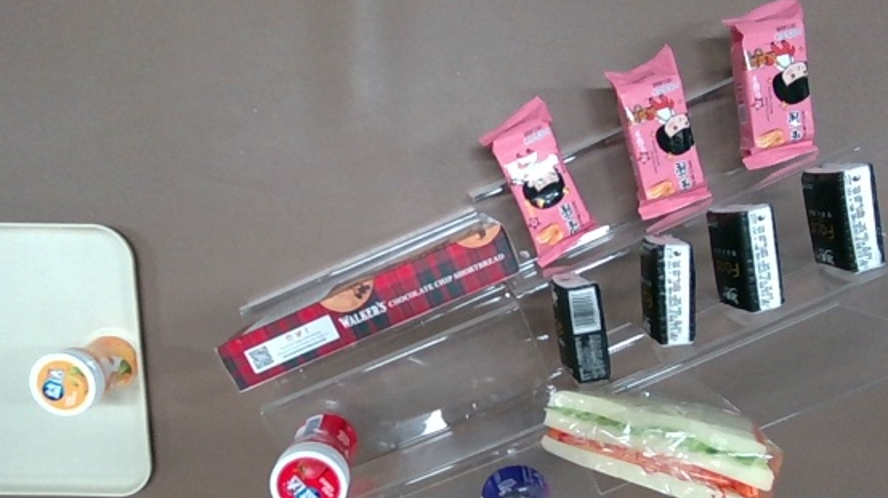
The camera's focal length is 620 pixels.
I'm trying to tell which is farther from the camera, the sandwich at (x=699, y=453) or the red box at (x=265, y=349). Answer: The red box, by depth.
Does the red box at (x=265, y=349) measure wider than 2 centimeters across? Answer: Yes
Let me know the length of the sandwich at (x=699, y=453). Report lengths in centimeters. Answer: Best guess, 14.7 centimeters.
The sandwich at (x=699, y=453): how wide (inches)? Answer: I'd say 2.2 inches.
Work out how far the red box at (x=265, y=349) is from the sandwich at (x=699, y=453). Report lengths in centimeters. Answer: My estimate is 31.5 centimeters.
